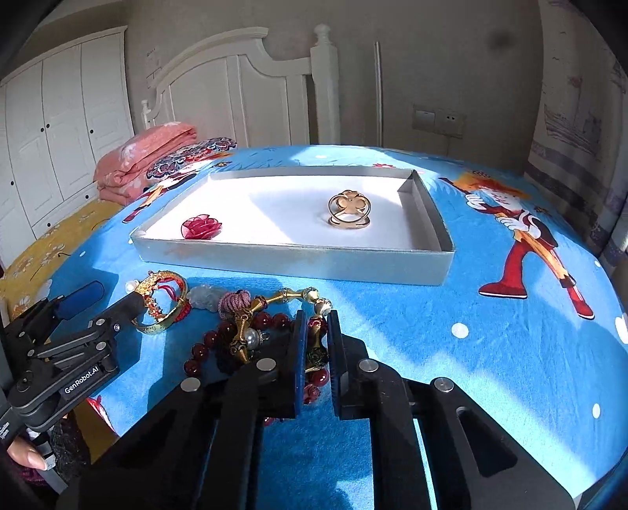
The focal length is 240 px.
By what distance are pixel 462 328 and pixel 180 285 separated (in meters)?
0.217

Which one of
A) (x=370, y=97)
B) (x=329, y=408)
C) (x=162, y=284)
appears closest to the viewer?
(x=329, y=408)

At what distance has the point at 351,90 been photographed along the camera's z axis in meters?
0.699

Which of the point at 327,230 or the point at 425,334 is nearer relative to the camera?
the point at 425,334

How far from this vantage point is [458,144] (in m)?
0.633

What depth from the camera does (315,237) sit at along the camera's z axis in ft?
0.719

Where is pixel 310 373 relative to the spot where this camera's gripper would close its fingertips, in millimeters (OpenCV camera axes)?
(-4, 22, -14)

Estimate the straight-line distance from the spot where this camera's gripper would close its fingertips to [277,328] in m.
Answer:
0.027

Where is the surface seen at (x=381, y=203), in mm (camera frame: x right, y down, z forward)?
(74, -63, 263)

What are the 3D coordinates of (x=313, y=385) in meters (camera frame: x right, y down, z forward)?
(-0.001, 0.065, 0.112)

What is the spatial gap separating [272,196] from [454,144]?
2.262 feet

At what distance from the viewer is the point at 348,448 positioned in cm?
8.8

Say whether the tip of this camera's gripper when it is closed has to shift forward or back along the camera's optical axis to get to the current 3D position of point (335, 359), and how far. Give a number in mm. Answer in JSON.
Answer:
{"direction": "back", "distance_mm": 46}

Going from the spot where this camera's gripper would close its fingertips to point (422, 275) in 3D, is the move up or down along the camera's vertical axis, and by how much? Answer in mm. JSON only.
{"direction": "up", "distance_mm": 25}

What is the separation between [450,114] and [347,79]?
0.373 meters

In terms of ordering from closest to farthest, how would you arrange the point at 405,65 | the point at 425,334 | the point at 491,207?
the point at 425,334, the point at 491,207, the point at 405,65

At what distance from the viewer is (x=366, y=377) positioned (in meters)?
0.072

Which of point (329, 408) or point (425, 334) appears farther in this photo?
point (425, 334)

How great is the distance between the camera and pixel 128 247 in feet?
0.807

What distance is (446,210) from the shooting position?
25.3 centimetres

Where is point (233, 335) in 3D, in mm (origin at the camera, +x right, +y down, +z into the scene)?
(-49, 45, 133)

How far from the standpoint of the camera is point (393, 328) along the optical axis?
0.141 m

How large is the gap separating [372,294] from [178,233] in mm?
226

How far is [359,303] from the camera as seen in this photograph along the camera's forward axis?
16.0 cm

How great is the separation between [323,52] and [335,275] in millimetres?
818

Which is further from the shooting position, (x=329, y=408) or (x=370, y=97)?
(x=370, y=97)

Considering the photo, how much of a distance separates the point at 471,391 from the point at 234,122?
47.35 inches
